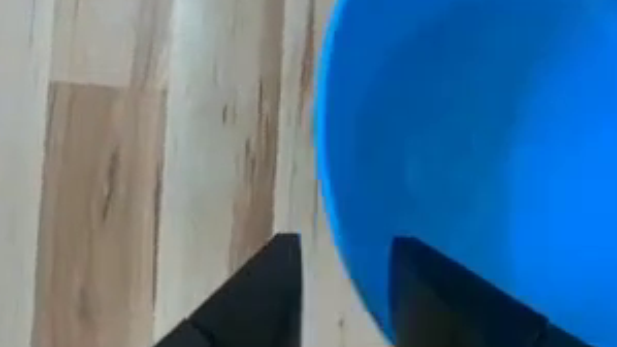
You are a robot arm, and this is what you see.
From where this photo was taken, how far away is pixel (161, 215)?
Estimated at 257 mm.
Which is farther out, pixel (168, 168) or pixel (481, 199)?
Pixel (168, 168) is the more distant one.
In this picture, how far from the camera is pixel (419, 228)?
Approximately 139 mm.
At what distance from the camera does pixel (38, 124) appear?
Close to 246 mm.
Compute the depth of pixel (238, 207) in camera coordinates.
Looks like 266 mm.
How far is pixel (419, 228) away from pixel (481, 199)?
That's roughly 16 mm.
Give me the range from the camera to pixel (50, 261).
Its depth is about 246 mm.
